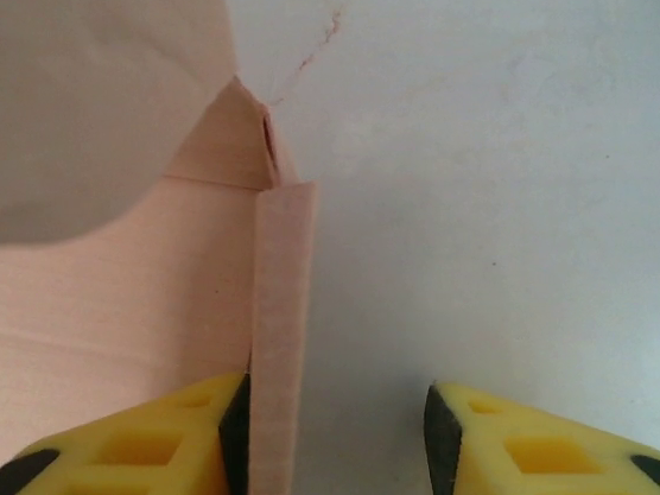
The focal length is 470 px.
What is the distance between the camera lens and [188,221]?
9.4 centimetres

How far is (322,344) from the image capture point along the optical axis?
0.309 feet

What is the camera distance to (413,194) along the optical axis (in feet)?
0.300

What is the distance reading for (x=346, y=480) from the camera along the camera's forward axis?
9.5cm

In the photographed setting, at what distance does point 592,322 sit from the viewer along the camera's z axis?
0.091m

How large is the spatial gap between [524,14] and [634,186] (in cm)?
4.0

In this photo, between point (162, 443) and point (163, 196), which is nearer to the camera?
point (162, 443)

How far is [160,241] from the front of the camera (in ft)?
0.310

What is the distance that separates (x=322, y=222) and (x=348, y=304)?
17mm

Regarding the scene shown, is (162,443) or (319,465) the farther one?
(319,465)

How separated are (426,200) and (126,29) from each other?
0.065 m

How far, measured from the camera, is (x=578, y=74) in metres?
0.088

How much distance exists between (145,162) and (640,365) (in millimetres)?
105

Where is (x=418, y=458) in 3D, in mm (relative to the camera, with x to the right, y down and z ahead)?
(18, 43, 94)

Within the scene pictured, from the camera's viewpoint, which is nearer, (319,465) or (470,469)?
(470,469)

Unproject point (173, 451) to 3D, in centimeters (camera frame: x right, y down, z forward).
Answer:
(-2.3, 3.0, 6.9)

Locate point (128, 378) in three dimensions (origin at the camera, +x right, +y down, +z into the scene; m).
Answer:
(-0.041, 0.027, 0.096)

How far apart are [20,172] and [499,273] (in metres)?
0.092

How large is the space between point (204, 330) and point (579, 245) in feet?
0.251

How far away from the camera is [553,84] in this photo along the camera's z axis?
0.089m

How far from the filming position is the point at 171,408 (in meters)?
0.078
